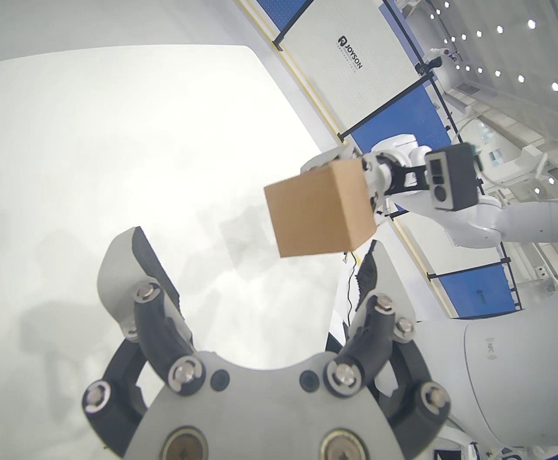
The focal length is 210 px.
The estimated width of the carton is 4 inches.
